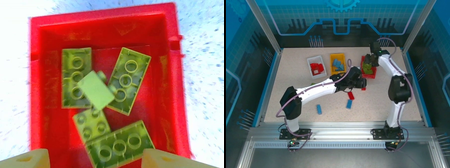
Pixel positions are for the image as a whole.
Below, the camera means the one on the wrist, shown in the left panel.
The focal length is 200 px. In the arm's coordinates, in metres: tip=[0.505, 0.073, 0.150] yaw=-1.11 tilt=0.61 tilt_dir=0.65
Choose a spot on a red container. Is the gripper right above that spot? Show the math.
Red container: pixel (38, 113)
Where the gripper would land: (109, 134)
Offset right in the picture: about -0.053 m
Offset up in the picture: about 0.022 m
Picture right, in the arm's axes = (cos(yaw), sin(yaw)) = (cos(-1.11), sin(-1.11)) = (0.445, -0.896)
Picture up, in the arm's axes = (-sin(yaw), cos(yaw)) = (0.896, 0.445)
Move = offset right * picture right + offset up * picture up = -0.053 * (0.445, -0.896) + 0.022 * (0.896, 0.445) = (-0.004, 0.057) m
Target = tip + move = (0.505, 0.073) + (-0.004, 0.057) = (0.501, 0.130) m
Length of the move = sqrt((-0.004)^2 + 0.057^2) = 0.057 m
Lined up (within 0.02 m)? 0.057 >= 0.02, so no
